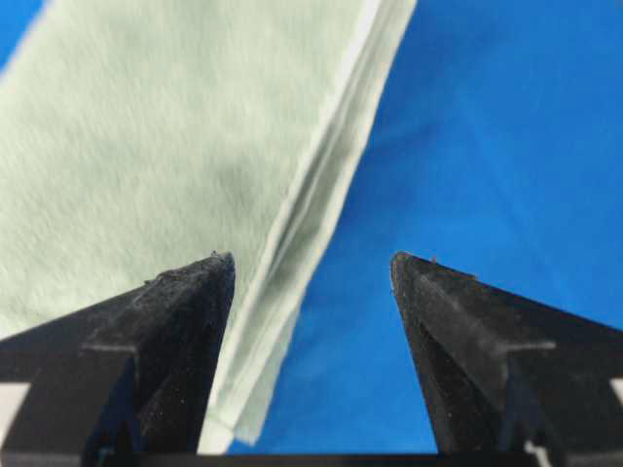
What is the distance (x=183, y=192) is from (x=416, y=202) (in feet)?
0.460

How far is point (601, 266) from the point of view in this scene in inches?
14.74

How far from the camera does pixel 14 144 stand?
0.347 meters

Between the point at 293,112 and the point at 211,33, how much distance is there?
0.070 meters

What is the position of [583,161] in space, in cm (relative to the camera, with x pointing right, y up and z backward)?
(17.2, 5.1, -39.4)

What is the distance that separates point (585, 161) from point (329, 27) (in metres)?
0.179

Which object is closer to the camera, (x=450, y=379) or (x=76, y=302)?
(x=450, y=379)

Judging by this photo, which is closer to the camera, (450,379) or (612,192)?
(450,379)

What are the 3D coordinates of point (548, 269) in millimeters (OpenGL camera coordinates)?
(142, -16, -373)

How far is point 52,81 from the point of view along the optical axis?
35.9cm

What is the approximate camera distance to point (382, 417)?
1.139 feet

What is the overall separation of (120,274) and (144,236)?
23mm

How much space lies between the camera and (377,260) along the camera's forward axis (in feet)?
1.227

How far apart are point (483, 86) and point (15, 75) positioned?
0.286 metres

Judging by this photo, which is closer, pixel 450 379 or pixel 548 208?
pixel 450 379

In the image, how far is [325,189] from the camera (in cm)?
35.3

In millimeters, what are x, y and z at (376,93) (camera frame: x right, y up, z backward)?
(40, 87, -371)

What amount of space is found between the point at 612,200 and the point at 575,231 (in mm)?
32

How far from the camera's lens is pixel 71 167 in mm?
343

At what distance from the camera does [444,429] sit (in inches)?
5.02

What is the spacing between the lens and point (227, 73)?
36.0cm
